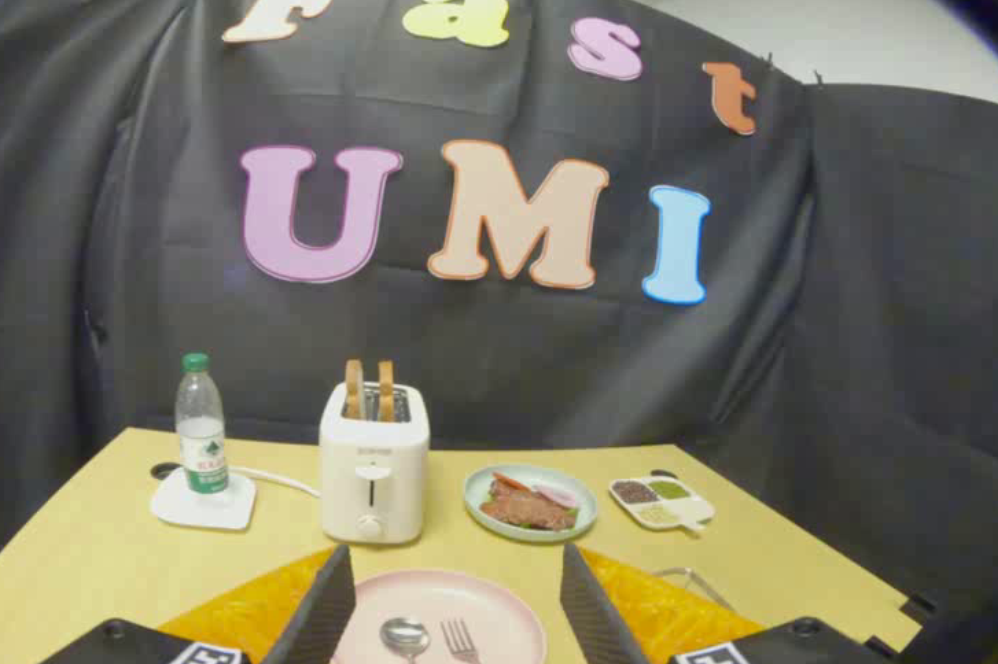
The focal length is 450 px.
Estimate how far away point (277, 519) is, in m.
0.493
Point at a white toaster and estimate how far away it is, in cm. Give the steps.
Position in the image: (371, 449)
Edges: (320, 463), (426, 463)
Size in pixels = 426 - 320 = 106 px
Physical size ≈ 11.3 cm
Distance = focal length × physical size / size in pixels = 450 × 11.3 / 106 = 48.0 cm
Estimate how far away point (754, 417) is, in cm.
97.9
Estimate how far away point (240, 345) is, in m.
0.739
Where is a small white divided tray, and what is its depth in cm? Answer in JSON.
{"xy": [663, 513], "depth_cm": 62.9}
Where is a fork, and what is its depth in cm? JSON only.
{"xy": [461, 648], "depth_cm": 34.4}
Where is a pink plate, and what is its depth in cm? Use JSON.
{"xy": [431, 596], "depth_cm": 40.9}
